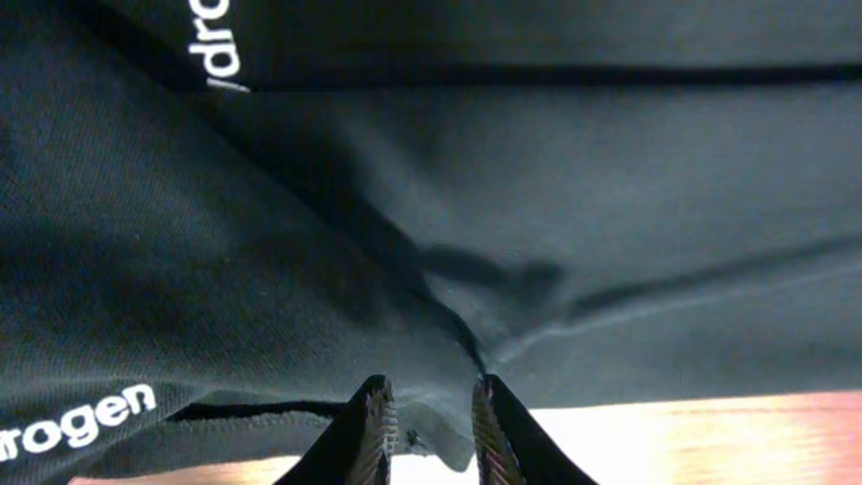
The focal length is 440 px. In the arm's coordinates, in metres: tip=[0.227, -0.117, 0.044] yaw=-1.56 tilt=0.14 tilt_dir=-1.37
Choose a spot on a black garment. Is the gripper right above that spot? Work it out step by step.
Black garment: at (264, 237)
Where the gripper would land: (412, 291)
Gap right in the image ~ -0.039 m
Gap up in the image ~ 0.024 m
Image right, in the arm's axes = (cos(yaw), sin(yaw)) = (cos(-1.56), sin(-1.56)) = (0.011, -1.000)
Image up, in the arm's axes = (-sin(yaw), cos(yaw)) = (1.000, 0.011)
Move = gap right * image right + gap up * image up = -0.039 * (0.011, -1.000) + 0.024 * (1.000, 0.011) = (0.024, 0.039) m
New position = tip + move = (0.227, -0.117) + (0.024, 0.039) = (0.251, -0.078) m
Distance to move = sqrt(0.024**2 + 0.039**2) = 0.046 m
Lined up (within 0.02 m)? 0.046 >= 0.02, so no
